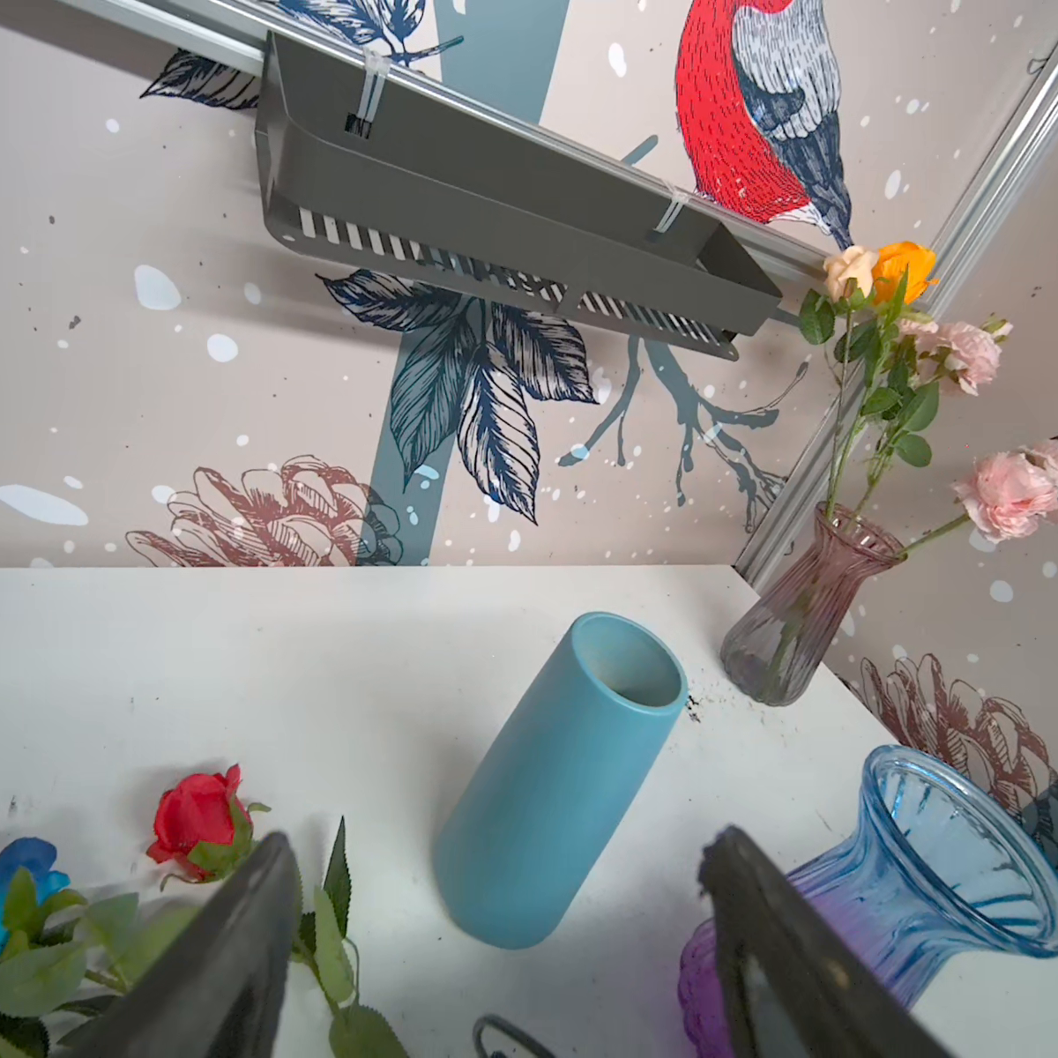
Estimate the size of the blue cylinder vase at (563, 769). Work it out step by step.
Actual size ≈ 21.8 cm
Edges: (466, 932), (647, 630)
Size in the image = √((647 − 466)² + (932 − 630)²) = 352 px
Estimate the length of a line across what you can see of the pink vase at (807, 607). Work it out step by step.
Actual size ≈ 22.7 cm
Edges: (746, 692), (869, 522)
Size in the image = √((869 − 746)² + (692 − 522)²) = 210 px
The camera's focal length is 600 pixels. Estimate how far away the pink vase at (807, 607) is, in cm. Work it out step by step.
Depth = focal length × actual size / size in the image = 600 × 22.7 / 210 = 64.9 cm
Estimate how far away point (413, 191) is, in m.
0.33
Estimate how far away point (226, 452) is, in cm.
55.0
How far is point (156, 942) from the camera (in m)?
0.32
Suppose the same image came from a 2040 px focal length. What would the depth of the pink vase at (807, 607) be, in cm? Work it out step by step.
Depth = focal length × actual size / size in the image = 2040 × 22.7 / 210 = 220.5 cm
